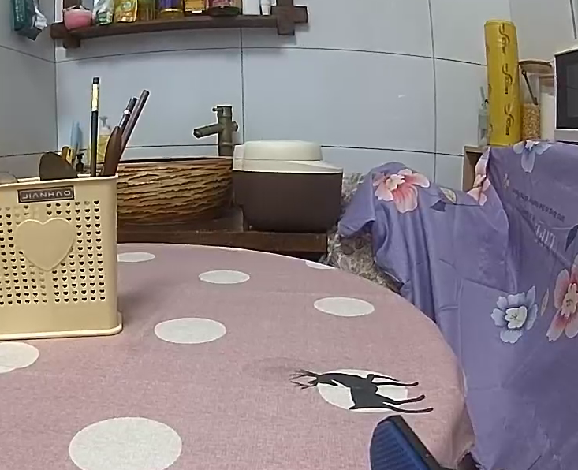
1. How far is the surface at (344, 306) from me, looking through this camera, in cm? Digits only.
57.2
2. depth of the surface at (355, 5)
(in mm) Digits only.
1374
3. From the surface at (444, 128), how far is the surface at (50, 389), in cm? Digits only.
138.9
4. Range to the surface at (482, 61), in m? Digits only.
1.415
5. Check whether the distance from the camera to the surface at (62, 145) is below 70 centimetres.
Nope
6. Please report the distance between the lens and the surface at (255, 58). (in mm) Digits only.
1397
